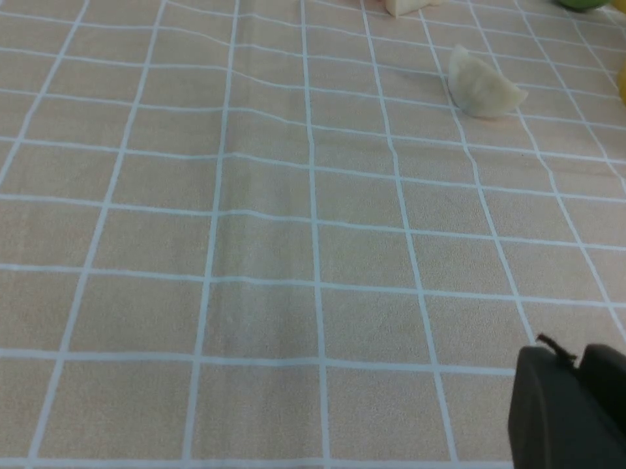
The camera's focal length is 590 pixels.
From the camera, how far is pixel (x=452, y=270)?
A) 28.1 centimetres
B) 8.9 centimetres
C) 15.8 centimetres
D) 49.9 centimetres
A) 28.1 centimetres
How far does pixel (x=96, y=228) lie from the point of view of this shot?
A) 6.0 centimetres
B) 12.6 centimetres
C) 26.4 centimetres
C) 26.4 centimetres
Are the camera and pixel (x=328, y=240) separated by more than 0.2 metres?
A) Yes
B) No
A) Yes
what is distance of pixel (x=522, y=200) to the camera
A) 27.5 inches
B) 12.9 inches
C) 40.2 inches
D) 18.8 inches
B) 12.9 inches
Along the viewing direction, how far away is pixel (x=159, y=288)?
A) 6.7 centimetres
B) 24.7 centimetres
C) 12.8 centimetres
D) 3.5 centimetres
B) 24.7 centimetres
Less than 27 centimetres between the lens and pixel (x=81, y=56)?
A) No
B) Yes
A) No
